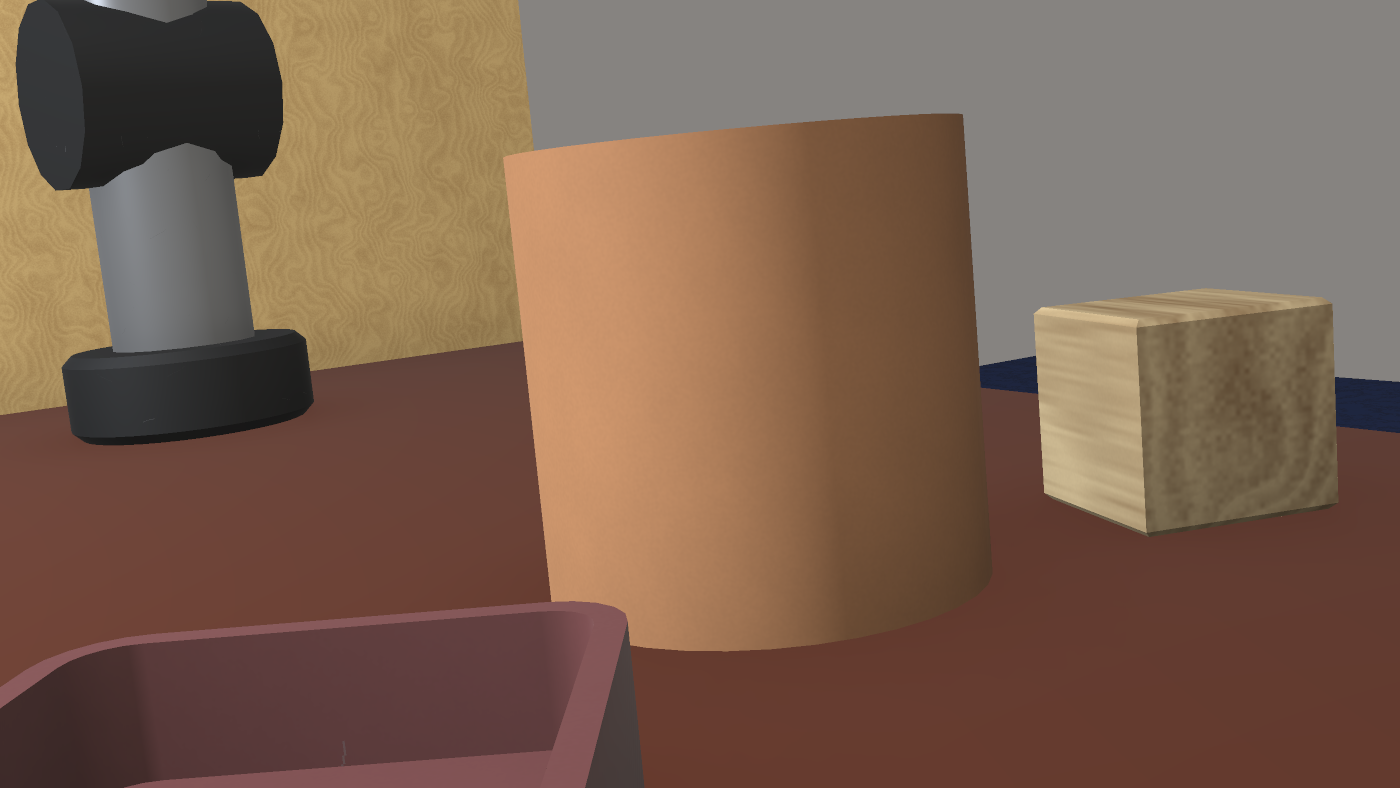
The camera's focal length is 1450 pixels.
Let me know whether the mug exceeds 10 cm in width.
No
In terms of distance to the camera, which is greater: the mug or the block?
block
